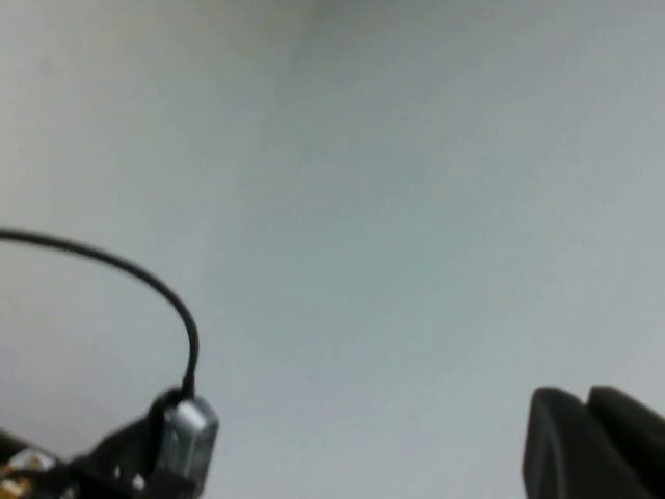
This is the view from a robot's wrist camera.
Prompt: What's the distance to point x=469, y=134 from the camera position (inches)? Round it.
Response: about 28in

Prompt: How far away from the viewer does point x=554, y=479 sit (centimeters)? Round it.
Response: about 10cm

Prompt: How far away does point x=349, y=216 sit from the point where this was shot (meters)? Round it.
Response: about 0.77m

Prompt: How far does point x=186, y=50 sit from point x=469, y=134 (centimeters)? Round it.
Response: about 39cm

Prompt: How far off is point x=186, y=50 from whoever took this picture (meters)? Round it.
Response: about 0.84m

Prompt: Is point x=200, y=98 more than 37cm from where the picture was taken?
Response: yep

